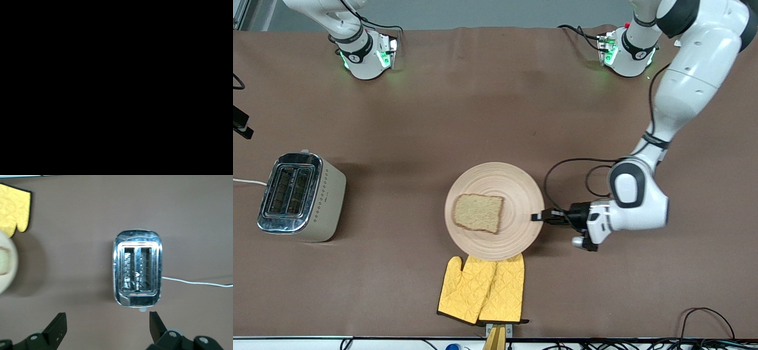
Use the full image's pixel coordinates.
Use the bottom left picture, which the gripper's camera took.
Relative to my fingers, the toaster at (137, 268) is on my right.
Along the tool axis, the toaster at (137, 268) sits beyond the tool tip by 0.28 m.
